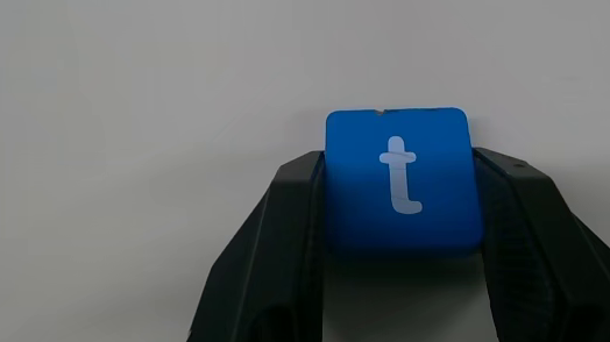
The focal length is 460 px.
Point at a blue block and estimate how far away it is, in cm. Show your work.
Pixel: (403, 196)
Edges: (402, 110), (404, 254)
Apparent size = sqrt((404 - 402)^2 + (254 - 110)^2) = 144 px
Actual size: about 2.9 cm
Distance = focal length * actual size / apparent size = 460 * 2.9 / 144 = 9.3 cm
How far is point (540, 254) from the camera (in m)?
0.064
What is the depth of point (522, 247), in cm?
6.8
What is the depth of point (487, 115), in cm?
11.9
